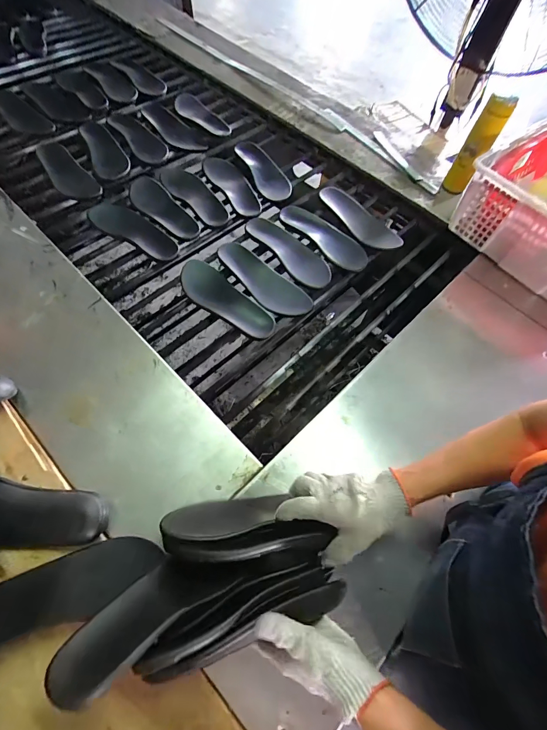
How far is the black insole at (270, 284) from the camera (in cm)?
76.2
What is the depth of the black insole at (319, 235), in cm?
83.3
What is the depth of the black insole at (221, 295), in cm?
72.2
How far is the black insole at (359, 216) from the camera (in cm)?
87.1
